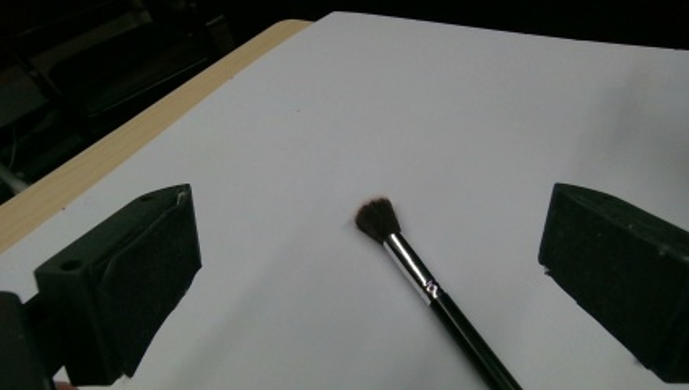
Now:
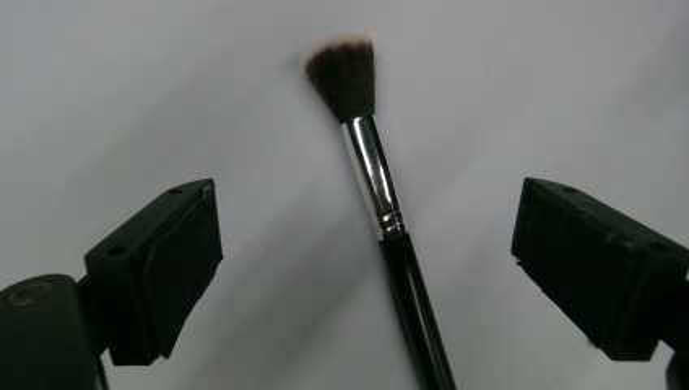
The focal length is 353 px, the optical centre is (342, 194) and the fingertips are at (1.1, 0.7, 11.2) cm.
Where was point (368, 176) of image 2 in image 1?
[407, 264]
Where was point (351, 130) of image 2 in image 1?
[389, 243]
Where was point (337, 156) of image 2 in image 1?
[386, 266]
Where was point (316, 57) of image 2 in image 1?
[358, 212]
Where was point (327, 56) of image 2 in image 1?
[364, 209]
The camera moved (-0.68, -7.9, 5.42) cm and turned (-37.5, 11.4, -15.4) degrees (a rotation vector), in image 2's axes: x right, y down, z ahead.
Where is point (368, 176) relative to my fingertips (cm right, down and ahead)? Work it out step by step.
In image 1: (407, 264)
Lens distortion: small
With the camera's turn undone = (407, 264) rotated by (37.5, -11.4, 15.4) degrees = (348, 29)
Disparity in y = 29 - 176 = -147 px
Pixels from centre = 29 - 194 = -165 px
Depth = (focal length * move down - pixels from centre * move ahead) / disparity = (353 * (-7.9) - (-165) * 5.42) / (-147) = (-2788.7 - (-894.3)) / (-147) = -1894.4 / (-147) = 12.9 cm
Right of the camera = (x - centre x) * depth / focal length = (368 - 342) * 12.9 / 353 = 1.0 cm
Down from the camera = (y - centre y) * depth / focal length = (176 - 194) * 12.9 / 353 = -0.7 cm
Offset = (right, down, depth) - fingertips = (1.0, -0.7, 12.9) - (1.1, 0.7, 11.2) = (-0.1, -1.4, 1.7) cm
Would closing now pinch that exact spot? no
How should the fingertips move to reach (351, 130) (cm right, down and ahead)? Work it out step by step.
In image 1: (389, 243)
Lens distortion: small
With the camera's turn undone = (389, 243) rotated by (37.5, -11.4, 15.4) degrees = (336, -1)
Disparity in y = -1 - 130 = -131 px
Pixels from centre = -1 - 194 = -195 px
Depth = (focal length * move down - pixels from centre * move ahead) / disparity = (353 * (-7.9) - (-195) * 5.42) / (-131) = (-2788.7 - (-1056.9)) / (-131) = -1731.8 / (-131) = 13.2 cm
Right of the camera = (x - centre x) * depth / focal length = (351 - 342) * 13.2 / 353 = 0.3 cm
Down from the camera = (y - centre y) * depth / focal length = (130 - 194) * 13.2 / 353 = -2.4 cm
Offset = (right, down, depth) - fingertips = (0.3, -2.4, 13.2) - (1.1, 0.7, 11.2) = (-0.8, -3.1, 2.0) cm
Would closing now pinch that exact spot? no
